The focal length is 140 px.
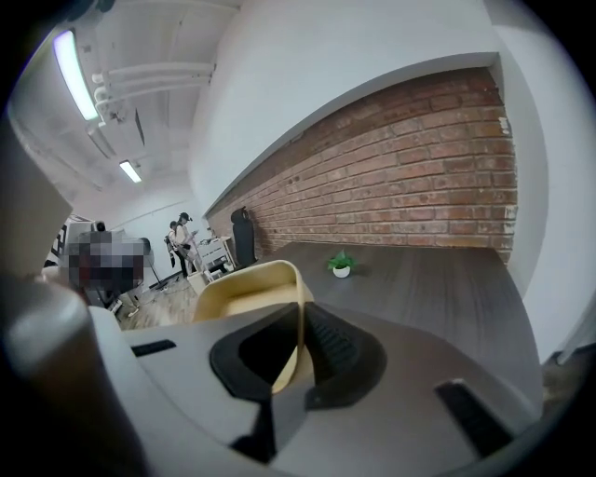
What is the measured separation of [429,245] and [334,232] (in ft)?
1.646

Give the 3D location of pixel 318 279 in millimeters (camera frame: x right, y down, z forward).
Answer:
(62, 183, 544)

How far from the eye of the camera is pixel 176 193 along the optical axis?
10.925 feet

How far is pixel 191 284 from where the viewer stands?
2.013 metres

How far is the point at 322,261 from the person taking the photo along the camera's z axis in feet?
2.240

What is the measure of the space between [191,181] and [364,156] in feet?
15.271

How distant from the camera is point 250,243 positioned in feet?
4.458

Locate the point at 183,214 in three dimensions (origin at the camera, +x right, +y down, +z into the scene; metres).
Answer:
(-2.242, -0.365, 2.149)

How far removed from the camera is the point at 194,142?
2014mm

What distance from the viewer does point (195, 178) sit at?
2738mm

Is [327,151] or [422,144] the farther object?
[327,151]

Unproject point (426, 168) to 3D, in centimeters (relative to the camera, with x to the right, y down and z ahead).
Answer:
(46.9, -25.3, 40.5)

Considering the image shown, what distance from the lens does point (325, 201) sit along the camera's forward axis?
79.9cm

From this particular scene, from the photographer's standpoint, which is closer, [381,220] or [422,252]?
[422,252]

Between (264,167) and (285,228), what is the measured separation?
545 millimetres

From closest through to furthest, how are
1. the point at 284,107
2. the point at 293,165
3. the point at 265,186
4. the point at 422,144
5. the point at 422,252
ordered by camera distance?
the point at 422,144, the point at 422,252, the point at 284,107, the point at 293,165, the point at 265,186

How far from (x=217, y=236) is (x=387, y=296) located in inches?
162.87

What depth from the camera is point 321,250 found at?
2.694 ft

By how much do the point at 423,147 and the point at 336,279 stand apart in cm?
61.0

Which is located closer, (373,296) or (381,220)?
(373,296)

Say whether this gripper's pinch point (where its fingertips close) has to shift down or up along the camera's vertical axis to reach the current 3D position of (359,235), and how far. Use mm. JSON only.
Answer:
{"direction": "up", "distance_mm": 48}

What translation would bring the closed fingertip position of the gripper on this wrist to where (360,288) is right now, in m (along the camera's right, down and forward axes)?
(0.197, 0.126, 0.322)

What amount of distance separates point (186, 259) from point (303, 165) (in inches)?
109.11

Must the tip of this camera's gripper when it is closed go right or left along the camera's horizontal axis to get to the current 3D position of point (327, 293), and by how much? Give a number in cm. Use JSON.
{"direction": "right", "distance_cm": 8.8}

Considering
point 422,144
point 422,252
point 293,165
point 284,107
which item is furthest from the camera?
point 293,165

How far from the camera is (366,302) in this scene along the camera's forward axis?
1.202ft

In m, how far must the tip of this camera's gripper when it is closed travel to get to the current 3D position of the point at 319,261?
0.597
